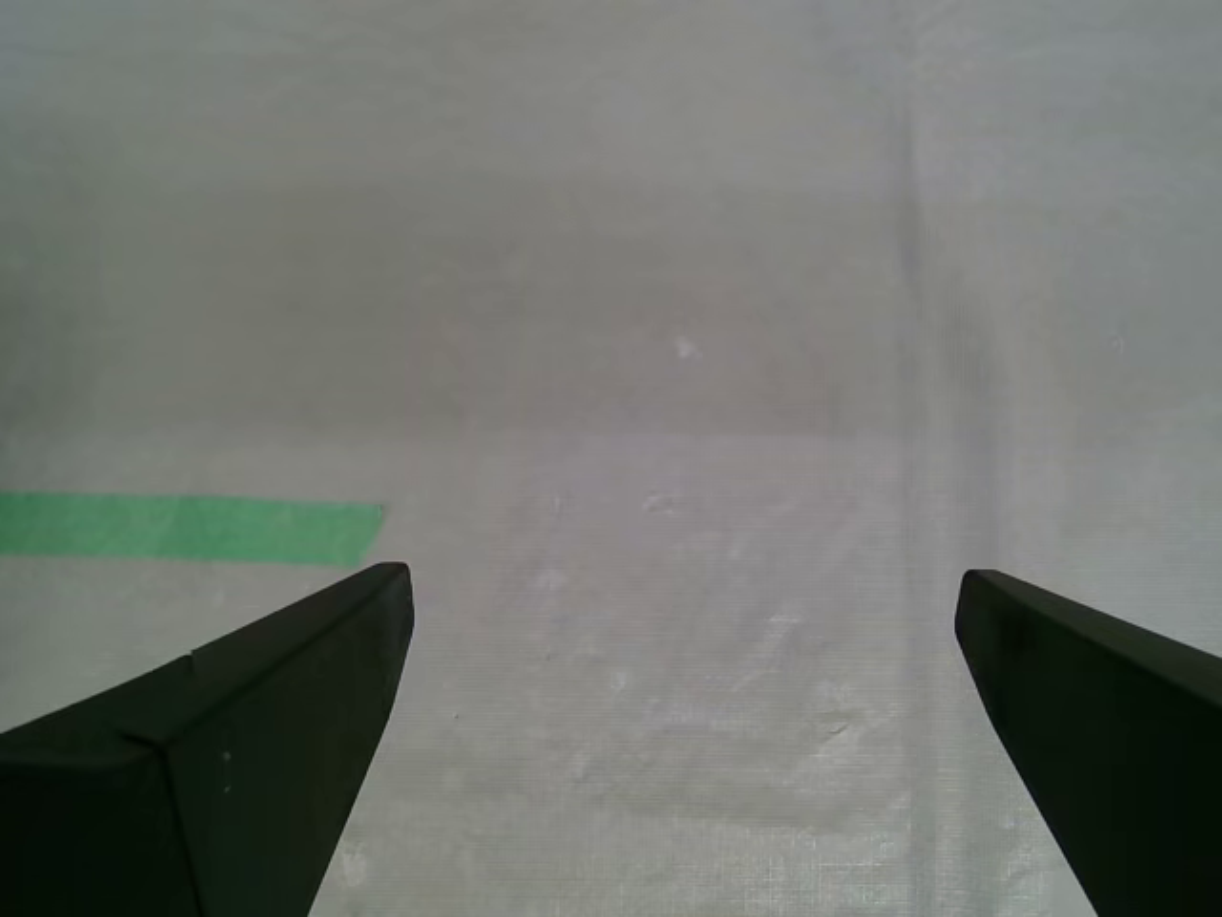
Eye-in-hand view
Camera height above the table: 222 mm
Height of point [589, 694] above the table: 0 mm
